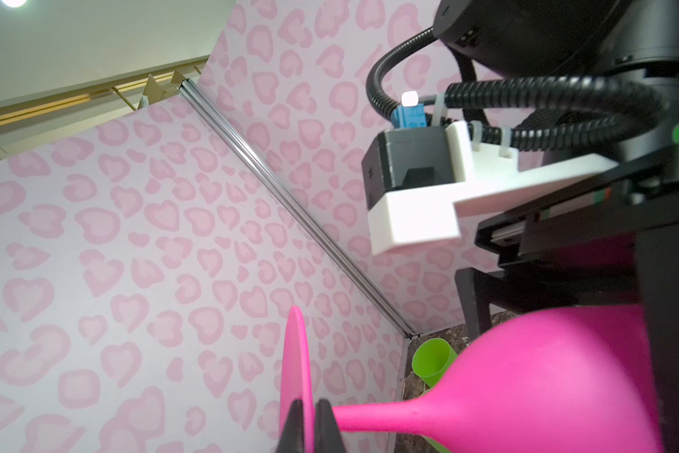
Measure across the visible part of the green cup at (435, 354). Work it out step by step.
Physical span: about 8.6 cm
Edge pixels: (418, 376), (447, 341)
Span in the image = sqrt((447 - 418)^2 + (376 - 341)^2) = 45 px
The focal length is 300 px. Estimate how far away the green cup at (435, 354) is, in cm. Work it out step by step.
Distance from the camera = focal length * physical span / span in the image = 300 * 8.6 / 45 = 57.3 cm
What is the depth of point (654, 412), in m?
0.092
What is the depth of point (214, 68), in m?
0.764
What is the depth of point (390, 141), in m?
0.114
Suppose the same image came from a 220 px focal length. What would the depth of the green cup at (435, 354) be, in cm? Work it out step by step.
Distance from the camera = focal length * physical span / span in the image = 220 * 8.6 / 45 = 42.0 cm
